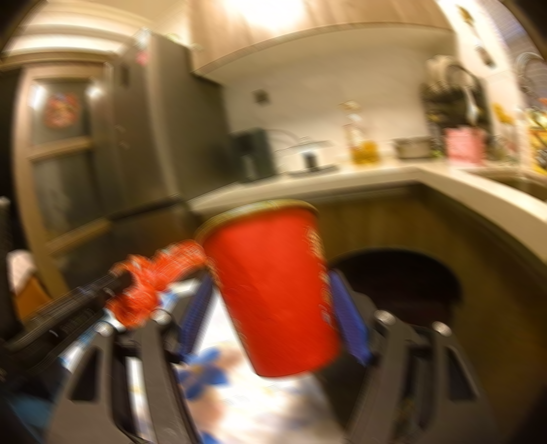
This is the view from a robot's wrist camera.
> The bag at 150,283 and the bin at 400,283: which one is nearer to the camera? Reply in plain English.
Out of the bag at 150,283 and the bin at 400,283, closest to the camera is the bag.
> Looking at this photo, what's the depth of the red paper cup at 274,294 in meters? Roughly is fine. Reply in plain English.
The red paper cup at 274,294 sits 0.09 metres from the camera.
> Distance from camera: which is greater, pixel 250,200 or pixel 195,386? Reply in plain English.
Between pixel 250,200 and pixel 195,386, the one lying at greater depth is pixel 250,200.
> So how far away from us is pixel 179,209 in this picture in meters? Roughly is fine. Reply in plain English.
Along the camera's viewing axis, pixel 179,209 is 0.87 metres out.
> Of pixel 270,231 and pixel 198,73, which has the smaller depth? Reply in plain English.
Checking pixel 270,231 against pixel 198,73, the one with less depth is pixel 270,231.
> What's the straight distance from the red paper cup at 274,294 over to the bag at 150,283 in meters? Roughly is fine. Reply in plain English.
The distance of the red paper cup at 274,294 from the bag at 150,283 is about 0.15 metres.
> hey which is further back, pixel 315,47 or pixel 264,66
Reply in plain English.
Depth comparison of pixel 315,47 and pixel 264,66: the farther is pixel 264,66.
